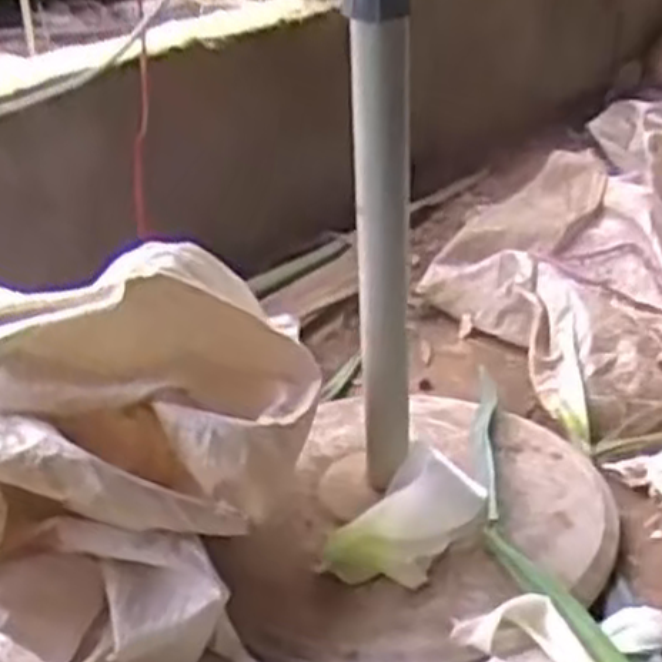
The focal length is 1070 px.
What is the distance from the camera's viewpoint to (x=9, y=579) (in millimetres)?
694

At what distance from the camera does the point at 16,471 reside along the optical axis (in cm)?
70.4

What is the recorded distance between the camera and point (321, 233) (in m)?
1.44

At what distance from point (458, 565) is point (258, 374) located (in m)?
0.22

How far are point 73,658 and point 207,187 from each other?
2.480 feet

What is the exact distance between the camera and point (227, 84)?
126.0 centimetres

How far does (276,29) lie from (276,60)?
83mm

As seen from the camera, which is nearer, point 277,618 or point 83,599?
point 83,599

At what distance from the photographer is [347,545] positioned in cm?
83.7

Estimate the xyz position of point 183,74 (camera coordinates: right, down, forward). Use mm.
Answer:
(-160, -269, 1230)

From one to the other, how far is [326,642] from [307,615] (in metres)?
0.03

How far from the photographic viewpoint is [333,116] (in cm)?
131.4

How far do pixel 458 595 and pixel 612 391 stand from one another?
350 millimetres

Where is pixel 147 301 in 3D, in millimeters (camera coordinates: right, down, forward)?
(-129, -18, 770)

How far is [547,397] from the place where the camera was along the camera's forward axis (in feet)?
3.58

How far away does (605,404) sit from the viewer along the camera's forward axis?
106.0cm

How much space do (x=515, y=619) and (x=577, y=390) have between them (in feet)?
1.20

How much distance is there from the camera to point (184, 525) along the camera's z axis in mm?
740

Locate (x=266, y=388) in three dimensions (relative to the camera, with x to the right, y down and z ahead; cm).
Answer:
(-5.1, 4.7, 83.5)
